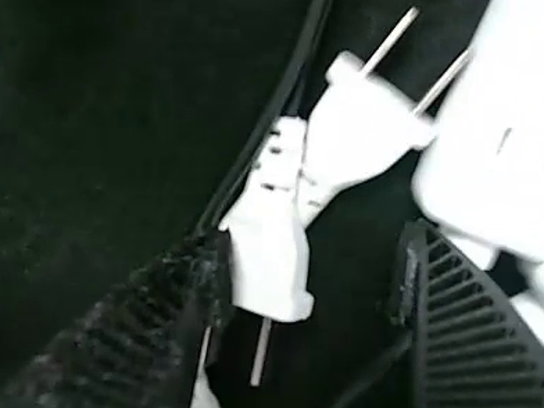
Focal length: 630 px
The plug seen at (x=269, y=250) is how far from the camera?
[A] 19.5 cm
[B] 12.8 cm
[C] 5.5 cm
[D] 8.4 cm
[B] 12.8 cm
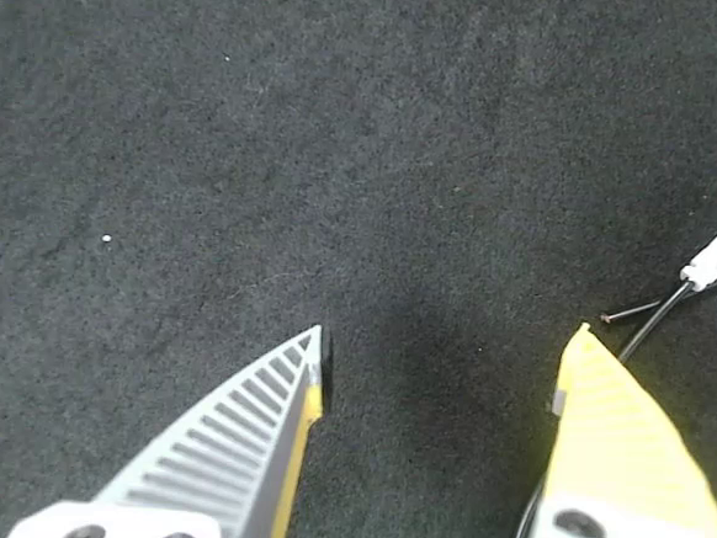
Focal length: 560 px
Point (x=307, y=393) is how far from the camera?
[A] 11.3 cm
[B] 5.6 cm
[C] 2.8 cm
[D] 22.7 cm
[A] 11.3 cm
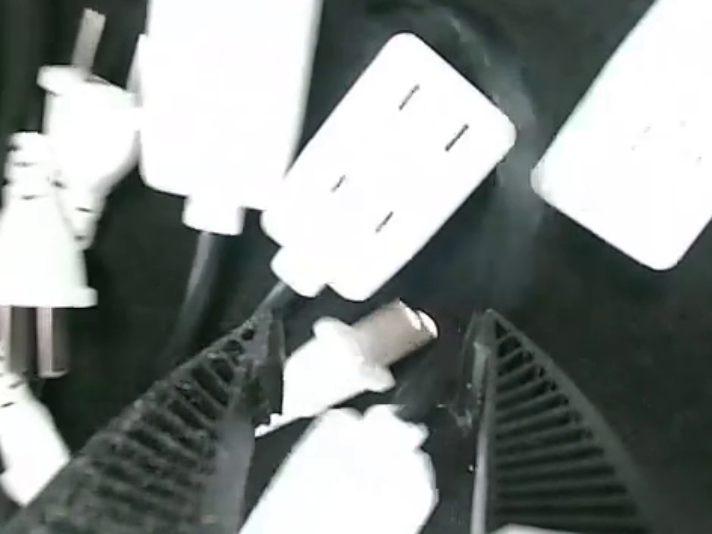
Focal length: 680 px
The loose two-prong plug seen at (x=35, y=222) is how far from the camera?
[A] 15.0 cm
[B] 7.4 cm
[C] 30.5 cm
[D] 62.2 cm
[A] 15.0 cm
